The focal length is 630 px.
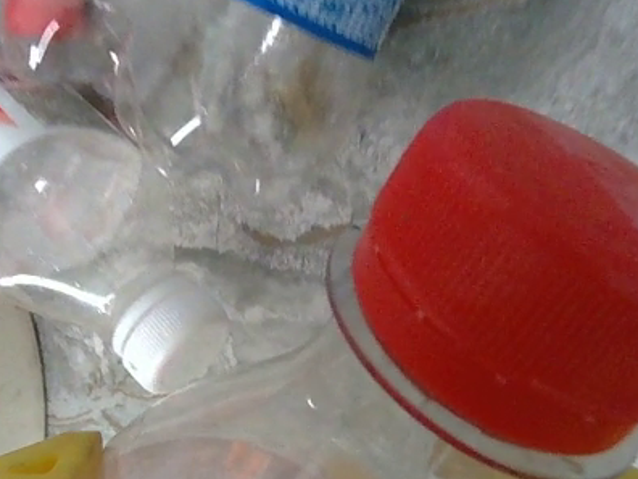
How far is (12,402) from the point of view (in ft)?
0.861

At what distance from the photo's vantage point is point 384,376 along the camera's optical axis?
2.41 inches

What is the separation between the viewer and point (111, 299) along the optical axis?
0.588ft

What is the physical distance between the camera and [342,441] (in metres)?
0.072

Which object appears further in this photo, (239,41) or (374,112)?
(374,112)

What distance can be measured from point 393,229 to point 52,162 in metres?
0.145

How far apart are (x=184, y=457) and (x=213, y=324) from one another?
9.9 cm

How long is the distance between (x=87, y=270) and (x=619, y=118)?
0.485ft

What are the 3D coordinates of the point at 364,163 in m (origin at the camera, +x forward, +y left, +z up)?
(0.186, -0.013, 0.022)

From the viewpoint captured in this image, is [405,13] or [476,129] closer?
[476,129]

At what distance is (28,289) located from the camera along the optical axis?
0.179 m

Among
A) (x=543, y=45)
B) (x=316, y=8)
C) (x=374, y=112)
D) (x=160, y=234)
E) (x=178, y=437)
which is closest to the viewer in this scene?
(x=178, y=437)

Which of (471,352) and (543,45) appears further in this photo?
(543,45)

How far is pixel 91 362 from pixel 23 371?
39 millimetres

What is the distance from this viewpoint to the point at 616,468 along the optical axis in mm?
67

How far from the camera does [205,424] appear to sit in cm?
8.3

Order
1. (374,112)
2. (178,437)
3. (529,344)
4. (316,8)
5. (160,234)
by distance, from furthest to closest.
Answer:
(160,234) > (374,112) > (316,8) > (178,437) > (529,344)

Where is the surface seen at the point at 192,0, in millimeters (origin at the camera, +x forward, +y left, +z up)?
(151, 31, 59)

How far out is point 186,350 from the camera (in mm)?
174

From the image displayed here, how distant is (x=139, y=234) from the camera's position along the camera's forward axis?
0.196 metres

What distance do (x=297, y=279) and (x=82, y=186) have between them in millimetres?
71

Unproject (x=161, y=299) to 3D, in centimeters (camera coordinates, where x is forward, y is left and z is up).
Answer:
(17.4, 4.4, -1.7)
